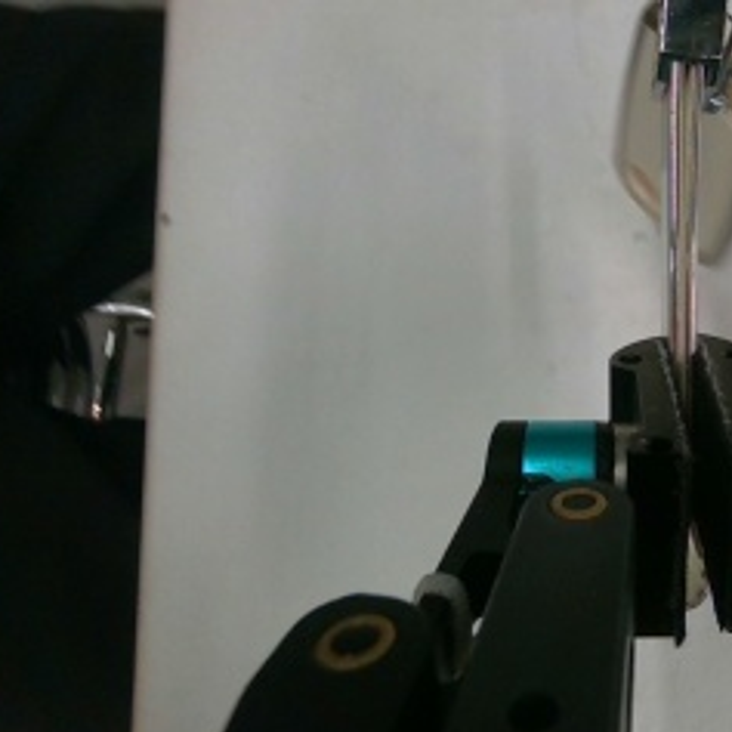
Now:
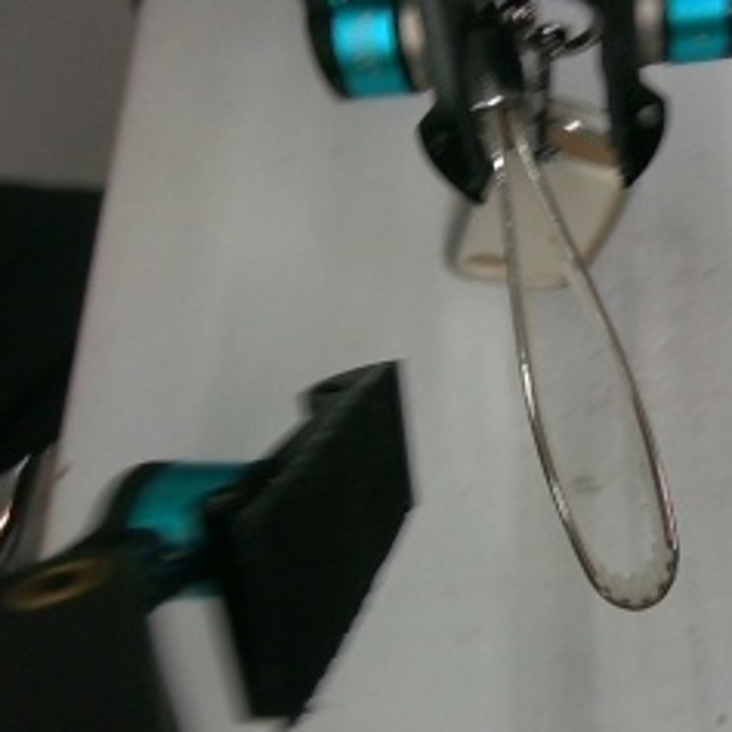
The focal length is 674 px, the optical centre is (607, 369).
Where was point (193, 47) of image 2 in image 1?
out of view
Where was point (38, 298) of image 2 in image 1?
[112, 107]
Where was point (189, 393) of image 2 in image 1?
[276, 147]
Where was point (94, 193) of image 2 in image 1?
[150, 8]
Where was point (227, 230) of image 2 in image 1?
out of view
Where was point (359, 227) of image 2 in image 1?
out of view
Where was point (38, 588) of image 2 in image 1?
on the gripper
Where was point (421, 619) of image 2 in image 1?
[515, 350]
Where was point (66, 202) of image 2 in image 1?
[125, 15]
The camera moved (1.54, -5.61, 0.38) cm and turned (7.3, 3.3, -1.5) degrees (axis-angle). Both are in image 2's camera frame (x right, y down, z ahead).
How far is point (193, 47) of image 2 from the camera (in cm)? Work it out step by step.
Match in image 1: out of view, so can't triangulate
Depth by eye ≈ 26.4 cm
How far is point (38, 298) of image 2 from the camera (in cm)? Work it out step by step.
Match in image 1: (112, 107)
Lens distortion: small
Without the rotation = (112, 107) rotated by (-7.3, -3.3, 1.5) degrees = (79, 179)
Parallax in y = 179 − 298 = -119 px
Pixels from centre = 179 − 369 = -190 px
Depth = (focal length × move down − pixels from centre × move ahead) / parallax = (674 × (-5.61) − (-190) × 0.38) / (-119) = (-3781.14 − (-72.2)) / (-119) = -3708.94 / (-119) = 31.2 cm
